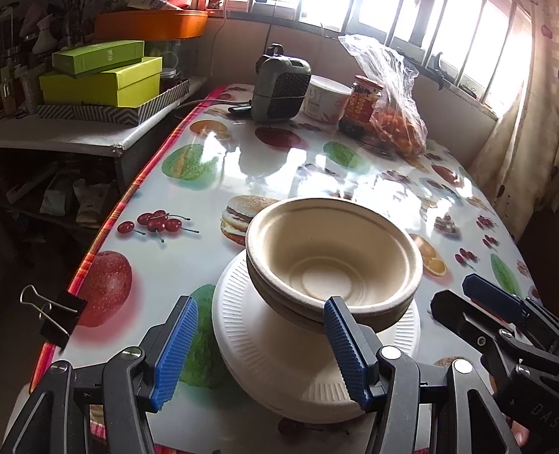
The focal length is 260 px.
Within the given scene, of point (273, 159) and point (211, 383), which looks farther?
point (273, 159)

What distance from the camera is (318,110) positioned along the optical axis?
1.778 feet

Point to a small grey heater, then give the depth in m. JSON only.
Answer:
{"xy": [279, 90], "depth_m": 0.419}

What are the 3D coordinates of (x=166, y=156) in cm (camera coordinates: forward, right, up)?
(33.4, -15.6, 10.0)

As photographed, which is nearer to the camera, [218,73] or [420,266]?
[420,266]

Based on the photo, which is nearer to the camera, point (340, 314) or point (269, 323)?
point (340, 314)

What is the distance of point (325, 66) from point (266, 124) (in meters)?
0.38

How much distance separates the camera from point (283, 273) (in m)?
0.20

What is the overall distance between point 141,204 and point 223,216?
95mm

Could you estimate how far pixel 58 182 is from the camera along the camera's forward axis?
520mm

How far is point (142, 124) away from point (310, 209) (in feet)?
1.22

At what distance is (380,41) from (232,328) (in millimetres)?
856

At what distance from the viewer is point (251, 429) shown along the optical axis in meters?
0.14

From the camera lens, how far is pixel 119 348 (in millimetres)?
157

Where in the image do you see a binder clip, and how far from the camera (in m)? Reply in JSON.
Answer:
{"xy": [56, 315], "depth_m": 0.151}

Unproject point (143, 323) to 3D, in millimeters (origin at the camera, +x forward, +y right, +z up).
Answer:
(178, -107, -77)

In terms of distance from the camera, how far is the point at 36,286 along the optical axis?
63.1 centimetres

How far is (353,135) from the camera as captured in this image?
53.7 centimetres

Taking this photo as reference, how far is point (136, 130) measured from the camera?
383 millimetres
